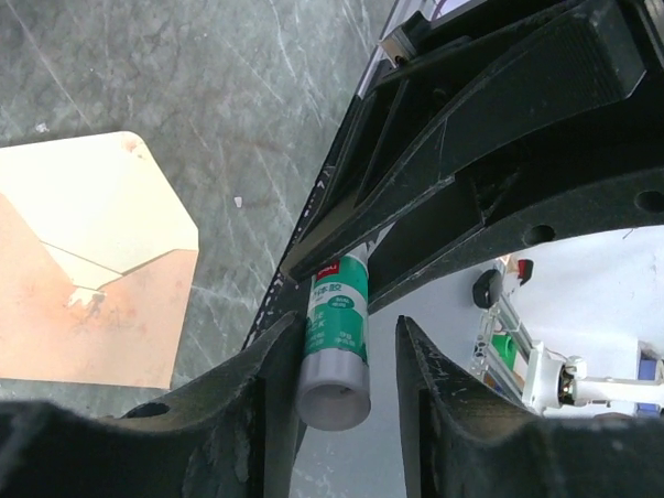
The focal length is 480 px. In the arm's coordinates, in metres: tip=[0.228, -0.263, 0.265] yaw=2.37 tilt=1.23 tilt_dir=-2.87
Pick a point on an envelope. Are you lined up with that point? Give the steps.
Envelope: at (52, 303)
Going straight down, the gripper lands at: (32, 307)
Gap right in the picture ≈ 0.011 m
Gap up in the picture ≈ 0.003 m
Picture right, in the arm's axes = (cos(yaw), sin(yaw)) = (cos(2.37), sin(2.37)) = (-0.717, 0.697)
Picture up, in the arm's axes = (-sin(yaw), cos(yaw)) = (-0.697, -0.717)
Move = gap right × picture right + gap up × picture up = 0.011 × (-0.717, 0.697) + 0.003 × (-0.697, -0.717) = (-0.010, 0.006) m
New position = tip + move = (0.228, -0.263) + (-0.010, 0.006) = (0.218, -0.257) m
Length of the move = √((-0.010)² + 0.006²) = 0.012 m
Lined up (within 0.02 m)? 0.012 < 0.02, so yes
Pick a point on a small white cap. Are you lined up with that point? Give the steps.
Small white cap: at (335, 404)
Going straight down, the gripper lands at: (32, 307)
Gap right in the picture ≈ -0.023 m (measured in the arm's xy plane; from this camera angle, the point appears right of the landing spot)
Gap up in the picture ≈ -0.019 m
Picture right, in the arm's axes = (cos(yaw), sin(yaw)) = (cos(2.37), sin(2.37)) = (-0.717, 0.697)
Picture up, in the arm's axes = (-sin(yaw), cos(yaw)) = (-0.697, -0.717)
Move = gap right × picture right + gap up × picture up = -0.023 × (-0.717, 0.697) + (-0.019) × (-0.697, -0.717) = (0.030, -0.002) m
New position = tip + move = (0.228, -0.263) + (0.030, -0.002) = (0.258, -0.265) m
Length of the move = √(0.030² + (-0.002)²) = 0.030 m
Lined up (within 0.02 m)? 0.030 ≥ 0.02, so no
